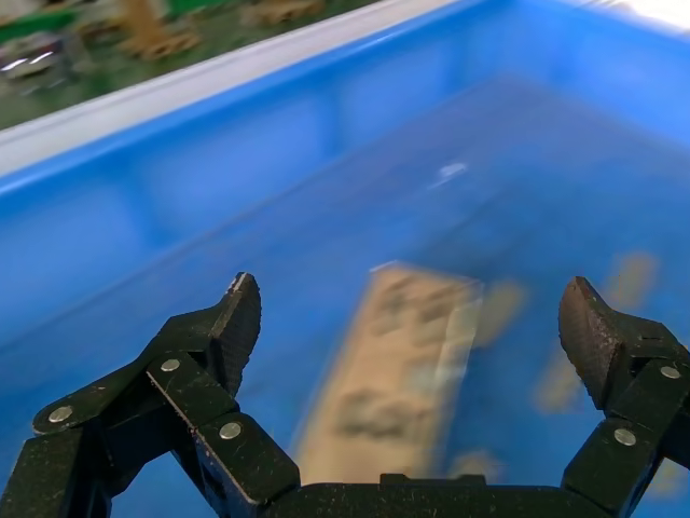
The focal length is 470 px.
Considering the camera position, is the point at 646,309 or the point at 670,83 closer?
the point at 646,309

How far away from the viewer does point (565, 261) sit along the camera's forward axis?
0.871ft

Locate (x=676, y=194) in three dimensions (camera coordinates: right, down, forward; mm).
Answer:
(221, -43, 293)

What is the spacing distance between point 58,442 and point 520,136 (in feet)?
1.140

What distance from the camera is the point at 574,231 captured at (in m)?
0.281

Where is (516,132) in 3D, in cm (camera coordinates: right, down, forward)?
(13.5, -9.9, 35.6)

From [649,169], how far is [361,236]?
0.210 m

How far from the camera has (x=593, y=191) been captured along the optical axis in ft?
0.993

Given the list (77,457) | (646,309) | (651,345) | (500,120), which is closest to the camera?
(77,457)

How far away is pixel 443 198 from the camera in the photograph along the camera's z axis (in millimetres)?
315

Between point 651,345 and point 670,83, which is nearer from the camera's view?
point 651,345

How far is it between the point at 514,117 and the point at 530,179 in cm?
8.0

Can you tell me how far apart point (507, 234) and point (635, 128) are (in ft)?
0.533

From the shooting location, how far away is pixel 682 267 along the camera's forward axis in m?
0.253

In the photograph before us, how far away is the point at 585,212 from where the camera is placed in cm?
29.1

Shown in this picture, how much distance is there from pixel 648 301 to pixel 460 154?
165 mm

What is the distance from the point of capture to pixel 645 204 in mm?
290

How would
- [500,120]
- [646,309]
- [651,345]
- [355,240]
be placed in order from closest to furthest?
1. [651,345]
2. [646,309]
3. [355,240]
4. [500,120]

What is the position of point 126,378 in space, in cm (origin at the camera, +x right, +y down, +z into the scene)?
(-4.9, 2.7, 11.0)

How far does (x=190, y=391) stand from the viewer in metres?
0.102

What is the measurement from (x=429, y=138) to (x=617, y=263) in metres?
0.169

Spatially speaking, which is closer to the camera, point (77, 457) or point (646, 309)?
point (77, 457)

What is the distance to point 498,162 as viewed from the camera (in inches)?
13.16
